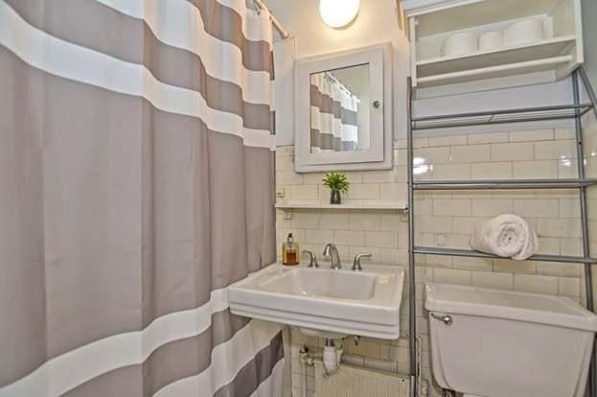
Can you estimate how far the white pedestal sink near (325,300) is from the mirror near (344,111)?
About 76.2 cm.
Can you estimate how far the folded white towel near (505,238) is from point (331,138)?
About 70.9 cm.
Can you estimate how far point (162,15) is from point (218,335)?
About 90.9 cm.
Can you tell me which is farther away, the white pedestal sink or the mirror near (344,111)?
The mirror is the farther one.
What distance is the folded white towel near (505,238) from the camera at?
Somewhere near 105.0 cm.
